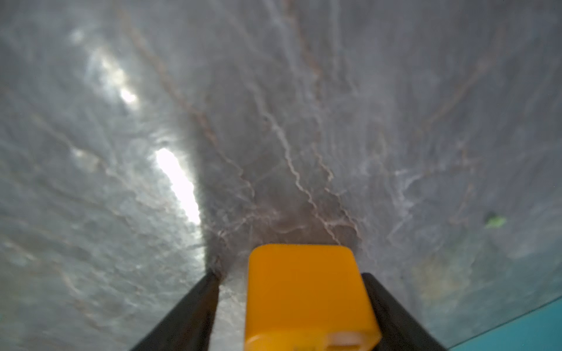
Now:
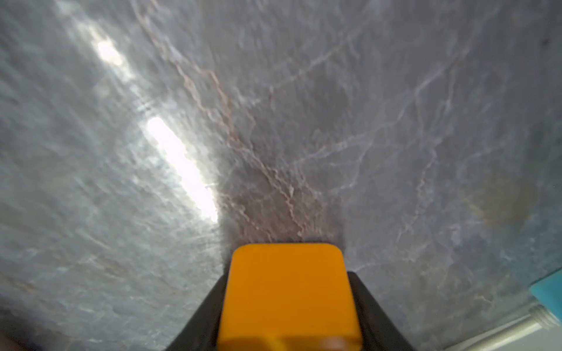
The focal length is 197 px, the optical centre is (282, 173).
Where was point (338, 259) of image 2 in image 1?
moved
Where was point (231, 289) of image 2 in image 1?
moved
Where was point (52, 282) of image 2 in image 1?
out of view
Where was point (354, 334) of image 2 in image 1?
moved
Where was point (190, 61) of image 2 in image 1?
[235, 292]
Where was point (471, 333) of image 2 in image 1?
out of view
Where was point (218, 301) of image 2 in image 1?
on the gripper
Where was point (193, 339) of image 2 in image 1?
on the gripper
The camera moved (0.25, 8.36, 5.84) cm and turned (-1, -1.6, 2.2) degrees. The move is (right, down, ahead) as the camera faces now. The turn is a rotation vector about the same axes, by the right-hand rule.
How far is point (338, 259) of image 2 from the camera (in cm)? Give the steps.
Match in image 1: it moved, so can't triangulate
Depth by eye ~ 8.0 cm
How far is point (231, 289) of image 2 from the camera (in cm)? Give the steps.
Match in image 1: it moved, so can't triangulate
Depth by eye ~ 7.1 cm
